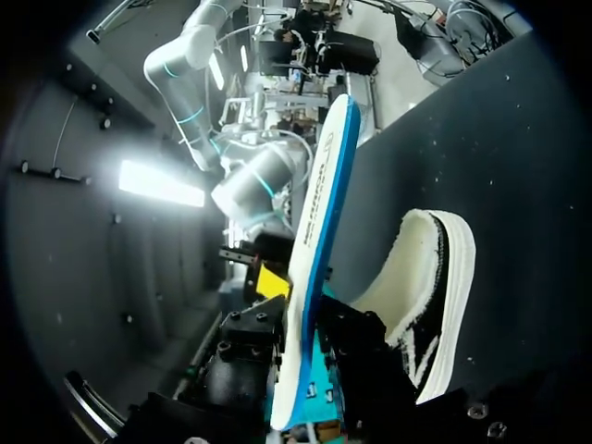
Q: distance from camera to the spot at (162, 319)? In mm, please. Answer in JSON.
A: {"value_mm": 2757}
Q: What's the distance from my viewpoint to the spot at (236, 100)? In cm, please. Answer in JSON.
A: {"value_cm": 177.3}
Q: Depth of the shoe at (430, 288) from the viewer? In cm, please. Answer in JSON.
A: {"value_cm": 11.9}
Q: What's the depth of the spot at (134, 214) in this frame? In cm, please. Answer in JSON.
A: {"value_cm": 209.6}
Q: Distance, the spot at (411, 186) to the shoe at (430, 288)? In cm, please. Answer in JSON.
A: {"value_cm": 15.2}
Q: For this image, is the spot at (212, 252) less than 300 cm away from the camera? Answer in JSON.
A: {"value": false}
